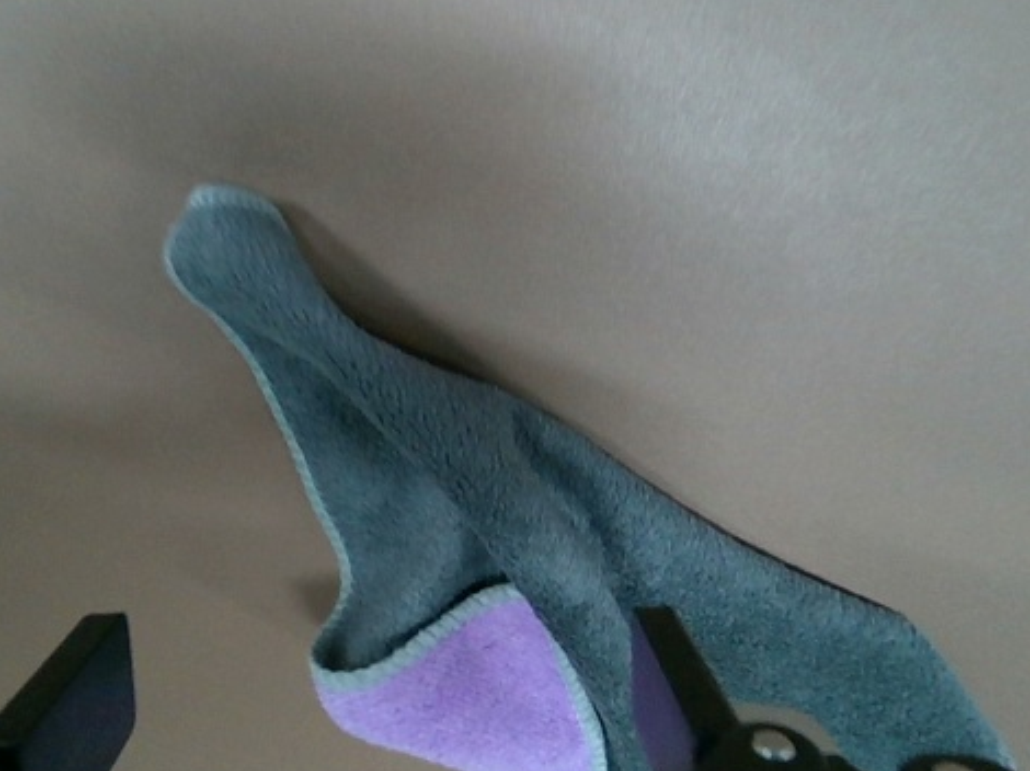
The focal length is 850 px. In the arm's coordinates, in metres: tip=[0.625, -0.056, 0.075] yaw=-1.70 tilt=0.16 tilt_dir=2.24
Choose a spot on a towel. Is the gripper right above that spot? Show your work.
Towel: at (502, 548)
Going straight down, the gripper lands at: (425, 484)
Offset right in the image ≈ 0.021 m
Offset up in the image ≈ -0.014 m
Image right, in the arm's axes = (cos(yaw), sin(yaw)) = (cos(-1.70), sin(-1.70)) = (-0.129, -0.992)
Image up, in the arm's axes = (-sin(yaw), cos(yaw)) = (0.992, -0.129)
Move = offset right · image right + offset up · image up = 0.021 · (-0.129, -0.992) + (-0.014) · (0.992, -0.129) = (-0.017, -0.019) m
New position = tip + move = (0.625, -0.056) + (-0.017, -0.019) = (0.608, -0.075) m
Distance to move = √((-0.017)² + (-0.019)²) = 0.025 m
Lined up (within 0.02 m)? 0.025 ≥ 0.02, so no
